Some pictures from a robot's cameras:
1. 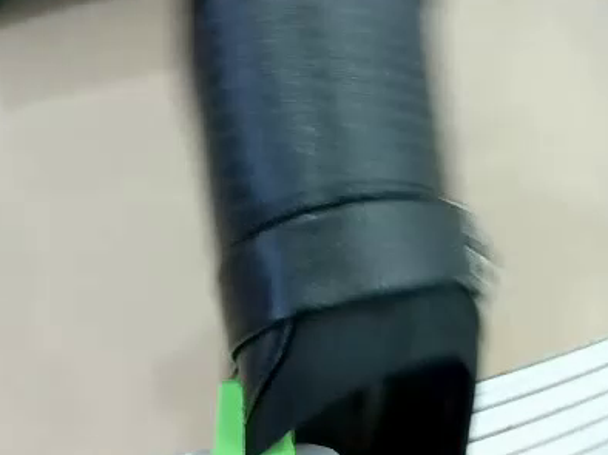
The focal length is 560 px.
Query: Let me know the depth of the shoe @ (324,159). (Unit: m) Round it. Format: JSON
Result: {"estimate_m": 0.12}
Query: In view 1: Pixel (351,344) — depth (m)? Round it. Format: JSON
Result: {"estimate_m": 0.11}
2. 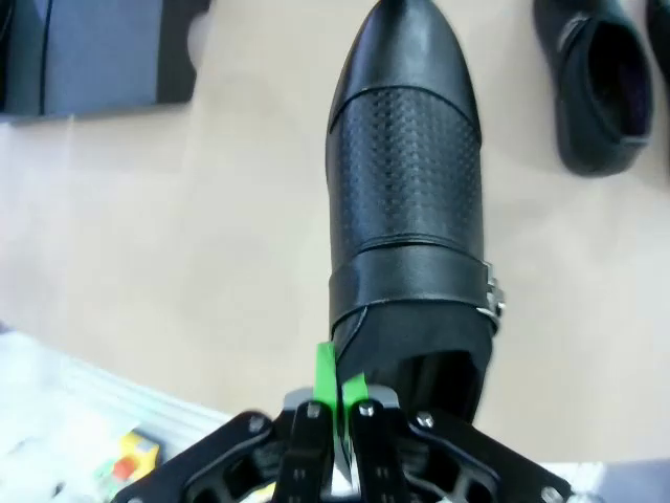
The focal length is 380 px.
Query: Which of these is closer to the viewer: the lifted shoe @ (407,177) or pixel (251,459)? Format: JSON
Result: {"estimate": "pixel (251,459)"}
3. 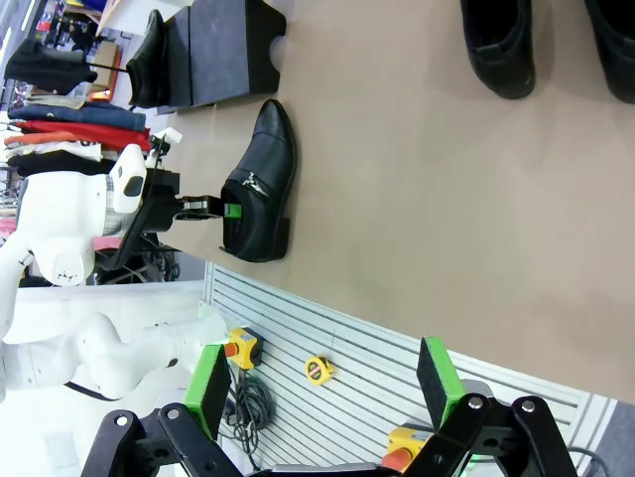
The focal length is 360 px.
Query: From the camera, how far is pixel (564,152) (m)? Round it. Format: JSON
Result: {"estimate_m": 0.31}
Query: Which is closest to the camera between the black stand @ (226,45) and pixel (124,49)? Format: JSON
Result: {"estimate": "black stand @ (226,45)"}
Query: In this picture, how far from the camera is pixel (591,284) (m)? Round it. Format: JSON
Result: {"estimate_m": 0.29}
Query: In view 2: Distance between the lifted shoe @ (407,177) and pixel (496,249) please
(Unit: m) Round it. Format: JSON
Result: {"estimate_m": 0.23}
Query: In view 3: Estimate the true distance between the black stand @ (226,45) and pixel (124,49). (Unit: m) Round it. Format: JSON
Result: {"estimate_m": 4.94}
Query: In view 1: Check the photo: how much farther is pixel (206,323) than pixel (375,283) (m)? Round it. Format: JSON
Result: {"estimate_m": 0.26}
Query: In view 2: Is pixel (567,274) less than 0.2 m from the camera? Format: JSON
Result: {"estimate": false}
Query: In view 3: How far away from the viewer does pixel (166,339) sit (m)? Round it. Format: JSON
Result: {"estimate_m": 0.84}
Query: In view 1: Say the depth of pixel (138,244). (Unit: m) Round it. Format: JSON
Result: {"estimate_m": 0.37}
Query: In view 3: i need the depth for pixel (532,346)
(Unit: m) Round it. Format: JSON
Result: {"estimate_m": 0.33}
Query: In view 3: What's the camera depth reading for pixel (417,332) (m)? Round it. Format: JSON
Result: {"estimate_m": 0.43}
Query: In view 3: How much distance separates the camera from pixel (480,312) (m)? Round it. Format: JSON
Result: {"estimate_m": 0.38}
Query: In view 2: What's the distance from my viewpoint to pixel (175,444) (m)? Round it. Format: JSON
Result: {"estimate_m": 0.59}
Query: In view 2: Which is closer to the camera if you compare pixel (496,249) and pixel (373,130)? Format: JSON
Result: {"estimate": "pixel (373,130)"}
